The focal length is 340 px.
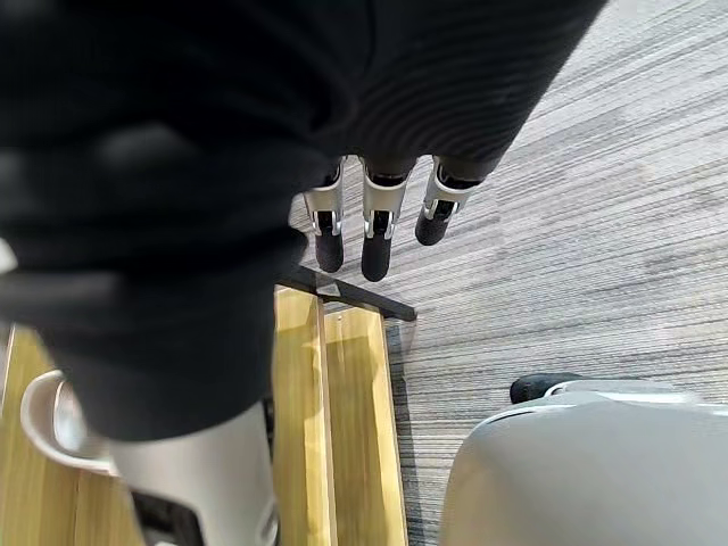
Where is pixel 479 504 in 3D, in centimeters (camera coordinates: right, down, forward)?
(5.4, 9.5, 15.0)

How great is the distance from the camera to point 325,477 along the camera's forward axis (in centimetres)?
39.9

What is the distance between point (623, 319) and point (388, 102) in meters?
0.551

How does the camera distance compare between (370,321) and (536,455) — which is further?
(370,321)

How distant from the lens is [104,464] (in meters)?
0.285

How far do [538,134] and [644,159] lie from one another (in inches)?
6.23

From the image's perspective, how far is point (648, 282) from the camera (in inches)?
18.17

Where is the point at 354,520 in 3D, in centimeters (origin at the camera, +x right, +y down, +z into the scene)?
(-0.1, 36.1, 53.3)

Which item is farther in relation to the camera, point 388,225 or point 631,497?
point 388,225

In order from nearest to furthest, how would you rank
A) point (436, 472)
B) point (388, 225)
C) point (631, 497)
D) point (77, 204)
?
point (77, 204) < point (631, 497) < point (388, 225) < point (436, 472)

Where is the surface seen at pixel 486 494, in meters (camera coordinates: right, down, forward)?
(0.058, 0.091, 0.151)

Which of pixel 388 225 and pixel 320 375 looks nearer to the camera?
pixel 388 225

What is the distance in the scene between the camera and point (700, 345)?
42.2 centimetres

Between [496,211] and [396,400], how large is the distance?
1.262 ft

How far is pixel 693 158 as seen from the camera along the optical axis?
1.505ft

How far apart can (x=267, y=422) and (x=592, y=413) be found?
0.529 feet

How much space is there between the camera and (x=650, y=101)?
49.9 centimetres

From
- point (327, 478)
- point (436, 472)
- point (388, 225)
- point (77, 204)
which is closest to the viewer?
point (77, 204)

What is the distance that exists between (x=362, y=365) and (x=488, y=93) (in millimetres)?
542

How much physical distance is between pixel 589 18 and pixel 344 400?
581 millimetres

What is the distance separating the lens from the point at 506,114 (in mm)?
70

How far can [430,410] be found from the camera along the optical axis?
1.964ft

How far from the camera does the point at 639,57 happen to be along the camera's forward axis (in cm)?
51.6
